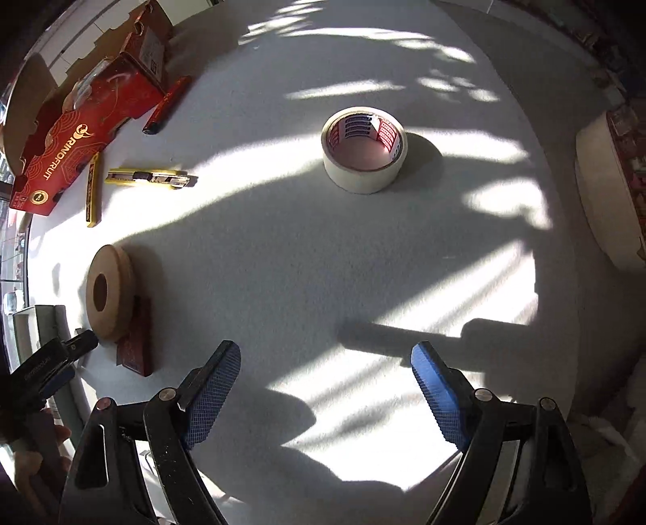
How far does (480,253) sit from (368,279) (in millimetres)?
79

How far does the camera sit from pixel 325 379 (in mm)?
146

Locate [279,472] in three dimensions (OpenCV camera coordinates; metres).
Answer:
(-0.036, 0.151, 0.145)

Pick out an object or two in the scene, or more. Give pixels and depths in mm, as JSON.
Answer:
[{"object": "tape roll", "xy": [365, 149], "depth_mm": 148}, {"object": "yellow knife", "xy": [148, 177], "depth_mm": 158}]

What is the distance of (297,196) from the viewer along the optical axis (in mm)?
150

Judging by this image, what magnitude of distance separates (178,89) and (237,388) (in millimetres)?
273

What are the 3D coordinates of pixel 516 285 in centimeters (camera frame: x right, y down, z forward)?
(13.4, 0.7, 13.8)

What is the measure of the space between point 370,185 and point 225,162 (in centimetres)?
10.4

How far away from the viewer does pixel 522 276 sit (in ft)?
0.453

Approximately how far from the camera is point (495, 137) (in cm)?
14.1

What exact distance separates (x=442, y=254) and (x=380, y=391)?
95 millimetres

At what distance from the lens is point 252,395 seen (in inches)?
5.85

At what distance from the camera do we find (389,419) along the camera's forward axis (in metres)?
0.142

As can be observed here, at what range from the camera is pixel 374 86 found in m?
0.149

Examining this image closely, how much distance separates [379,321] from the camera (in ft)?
0.474
